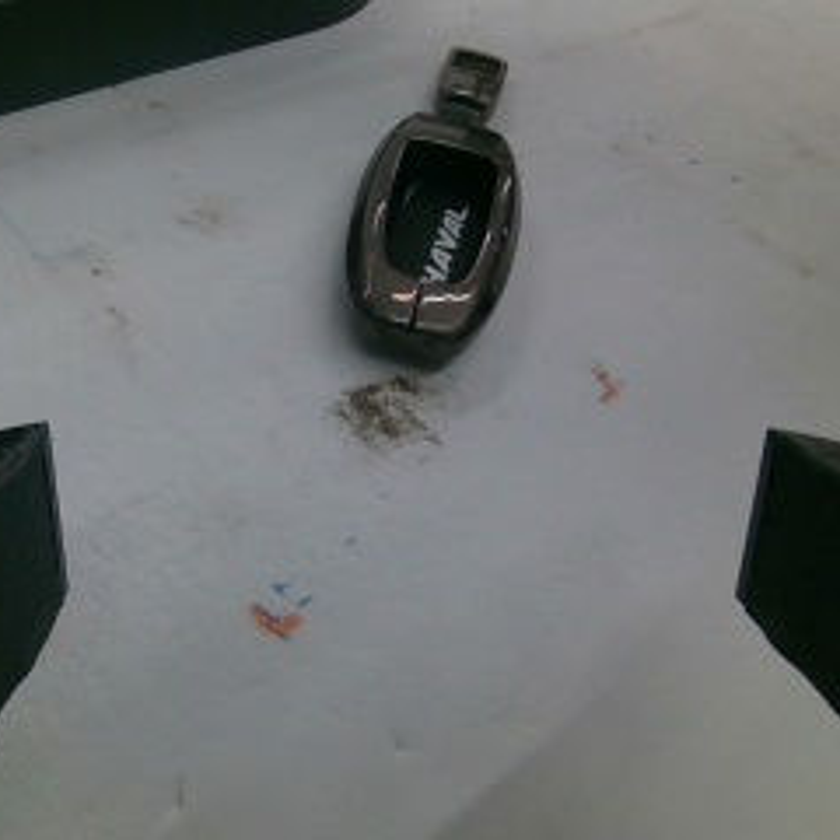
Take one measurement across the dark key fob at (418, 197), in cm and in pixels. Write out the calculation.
Physical span ~ 4.0 cm
Endpoints: (361, 183), (517, 222)
Apparent span = sqrt((517 - 361)**2 + (222 - 183)**2) = 161 px
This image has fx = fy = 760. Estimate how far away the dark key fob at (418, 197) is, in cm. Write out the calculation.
Distance from the camera = focal length * physical span / apparent span = 760 * 4.0 / 161 = 18.9 cm
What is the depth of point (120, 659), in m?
0.13
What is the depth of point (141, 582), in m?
0.14
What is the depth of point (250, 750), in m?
0.12
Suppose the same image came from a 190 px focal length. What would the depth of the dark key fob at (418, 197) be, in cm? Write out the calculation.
Distance from the camera = focal length * physical span / apparent span = 190 * 4.0 / 161 = 4.7 cm
